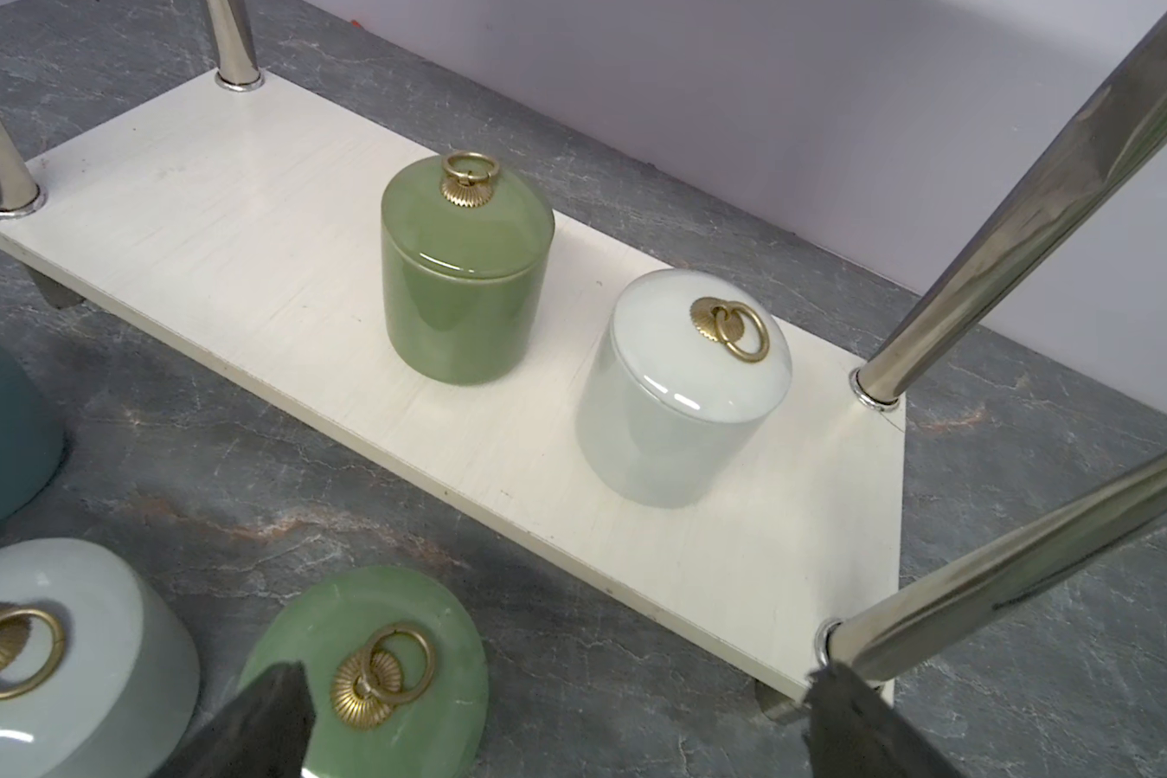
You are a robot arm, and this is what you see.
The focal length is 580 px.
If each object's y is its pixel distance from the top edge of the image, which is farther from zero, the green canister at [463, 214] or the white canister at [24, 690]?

the white canister

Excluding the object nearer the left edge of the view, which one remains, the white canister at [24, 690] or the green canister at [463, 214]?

the green canister

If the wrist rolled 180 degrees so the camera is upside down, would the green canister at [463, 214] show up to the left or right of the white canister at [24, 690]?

left

